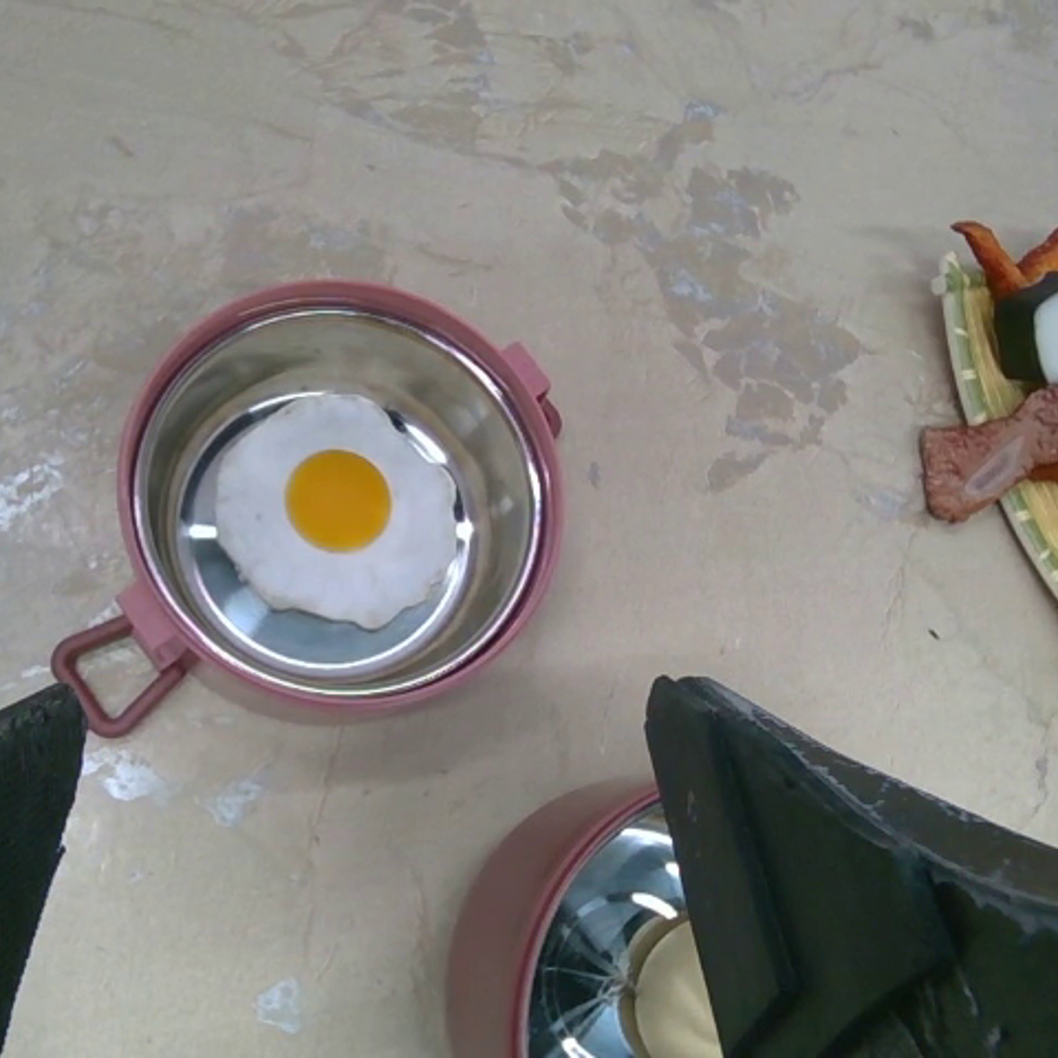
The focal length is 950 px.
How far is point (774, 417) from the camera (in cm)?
42.8
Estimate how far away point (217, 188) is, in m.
0.396
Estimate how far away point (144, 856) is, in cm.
32.2
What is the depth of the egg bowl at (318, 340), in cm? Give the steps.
True size ≈ 14.2 cm
Edge pixels: (120, 509), (558, 509)
Apparent size = 558 - 120 = 438 px
Depth = focal length × true size / apparent size = 950 × 14.2 / 438 = 30.8 cm
